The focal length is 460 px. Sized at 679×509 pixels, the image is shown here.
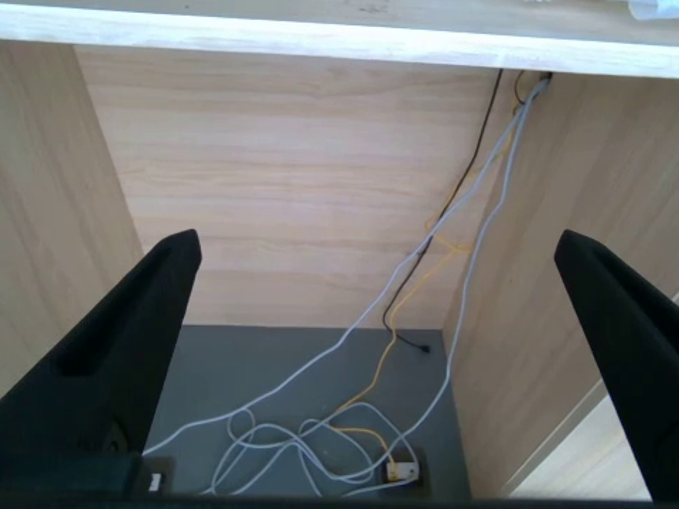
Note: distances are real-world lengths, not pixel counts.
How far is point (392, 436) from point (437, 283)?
397 mm

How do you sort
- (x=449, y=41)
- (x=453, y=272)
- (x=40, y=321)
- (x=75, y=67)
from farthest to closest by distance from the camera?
(x=453, y=272), (x=75, y=67), (x=40, y=321), (x=449, y=41)

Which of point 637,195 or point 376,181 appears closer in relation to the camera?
point 637,195

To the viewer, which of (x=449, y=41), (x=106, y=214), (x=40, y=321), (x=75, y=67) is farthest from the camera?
(x=106, y=214)

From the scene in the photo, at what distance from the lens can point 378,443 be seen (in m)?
1.14

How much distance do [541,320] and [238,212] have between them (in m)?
0.66

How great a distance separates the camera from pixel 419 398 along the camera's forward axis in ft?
4.01

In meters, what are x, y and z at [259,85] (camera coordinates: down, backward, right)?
(-0.298, -0.858, -0.140)

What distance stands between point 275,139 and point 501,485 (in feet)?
2.68

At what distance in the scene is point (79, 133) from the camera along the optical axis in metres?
0.83

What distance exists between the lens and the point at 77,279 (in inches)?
31.39

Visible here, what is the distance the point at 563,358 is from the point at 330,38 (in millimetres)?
657

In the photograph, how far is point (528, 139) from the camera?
86.1 centimetres

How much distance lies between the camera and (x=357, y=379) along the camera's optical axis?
124.8 cm

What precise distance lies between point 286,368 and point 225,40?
1.10m

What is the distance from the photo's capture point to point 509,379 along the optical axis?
908 millimetres

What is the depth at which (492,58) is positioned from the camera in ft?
0.81

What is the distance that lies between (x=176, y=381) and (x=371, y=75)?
89.4 cm

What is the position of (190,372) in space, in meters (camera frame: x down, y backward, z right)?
(0.314, -1.242, -0.386)

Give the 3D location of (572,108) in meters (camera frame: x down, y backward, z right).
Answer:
(-0.223, -0.726, 0.359)

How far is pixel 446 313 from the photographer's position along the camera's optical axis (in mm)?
1306

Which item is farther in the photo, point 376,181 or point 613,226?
point 376,181
